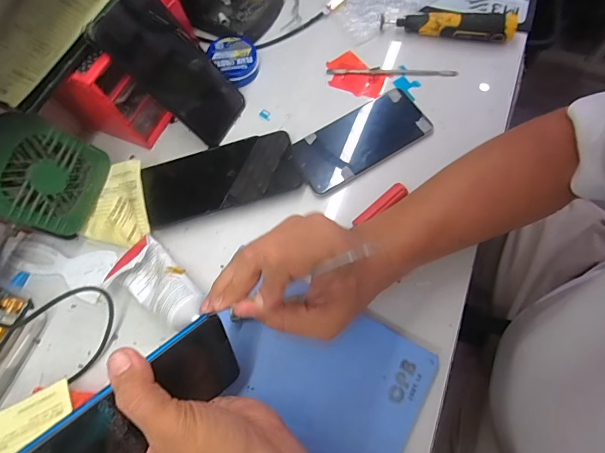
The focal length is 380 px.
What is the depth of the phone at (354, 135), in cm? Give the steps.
Opposite edges: (301, 175), (418, 106)
Real size across the line of sight ≈ 15.6 cm
Apparent size = √((418 - 301)² + (175 - 106)²) = 136 px
Distance from the camera = focal length × real size / apparent size = 380 × 15.6 / 136 = 43.6 cm
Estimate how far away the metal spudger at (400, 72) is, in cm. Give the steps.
Opposite edges: (326, 71), (458, 72)
Real size across the line of sight ≈ 16.7 cm
Apparent size = √((458 - 326)² + (72 - 71)²) = 132 px
Distance from the camera = focal length × real size / apparent size = 380 × 16.7 / 132 = 48.1 cm
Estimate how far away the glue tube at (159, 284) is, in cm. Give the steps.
Opposite edges: (122, 255), (198, 316)
Real size across the line of sight ≈ 9.6 cm
Apparent size = √((198 - 122)² + (316 - 255)²) = 97 px
Distance from the camera = focal length × real size / apparent size = 380 × 9.6 / 97 = 37.6 cm
